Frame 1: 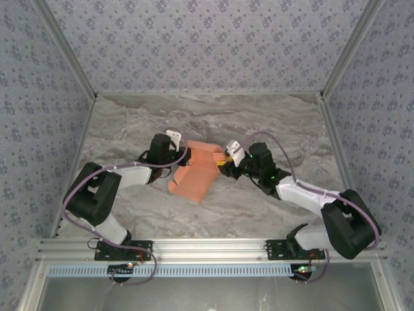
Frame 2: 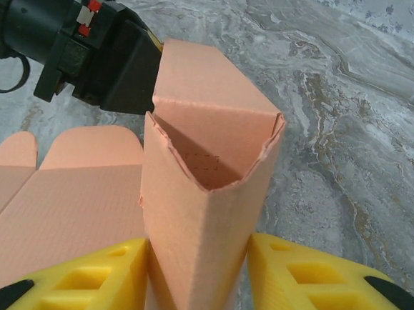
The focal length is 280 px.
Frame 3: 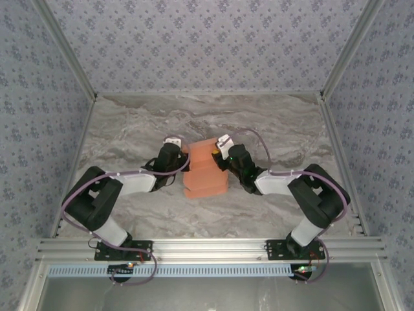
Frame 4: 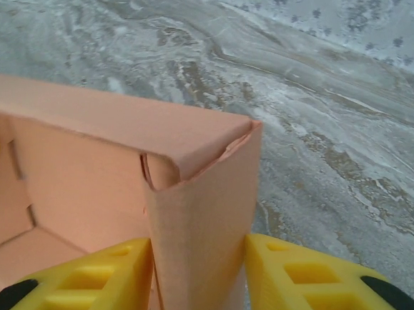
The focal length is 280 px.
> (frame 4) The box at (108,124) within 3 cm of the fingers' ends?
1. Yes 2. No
2
